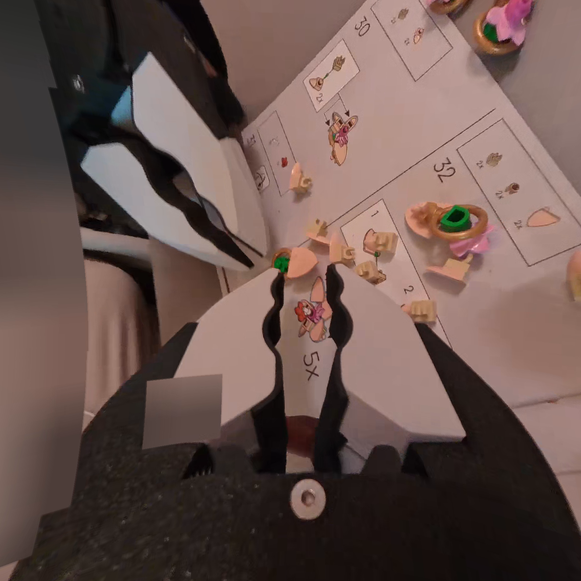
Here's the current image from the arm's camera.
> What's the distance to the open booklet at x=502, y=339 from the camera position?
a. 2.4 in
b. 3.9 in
b
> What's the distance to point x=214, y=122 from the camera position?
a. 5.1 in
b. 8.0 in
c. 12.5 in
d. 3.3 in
a
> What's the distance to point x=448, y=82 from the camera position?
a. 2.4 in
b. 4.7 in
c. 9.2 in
b
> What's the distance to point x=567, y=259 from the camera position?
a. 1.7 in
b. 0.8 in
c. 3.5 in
c
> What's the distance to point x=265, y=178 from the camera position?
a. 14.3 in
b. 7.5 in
b
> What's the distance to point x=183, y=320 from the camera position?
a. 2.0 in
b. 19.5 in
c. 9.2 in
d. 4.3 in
c
